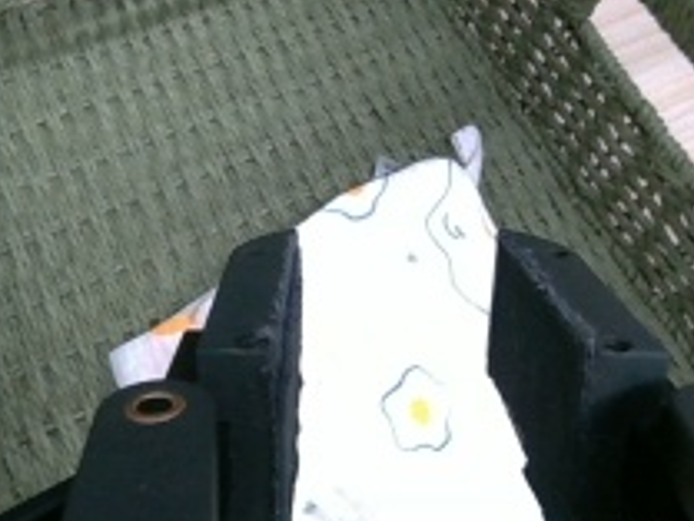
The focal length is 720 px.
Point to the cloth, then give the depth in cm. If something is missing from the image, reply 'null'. [396, 396], 25.6 centimetres
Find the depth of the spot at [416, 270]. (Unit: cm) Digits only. 27.0
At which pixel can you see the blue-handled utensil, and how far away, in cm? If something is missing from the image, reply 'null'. null
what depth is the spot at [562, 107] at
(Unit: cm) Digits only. 29.7
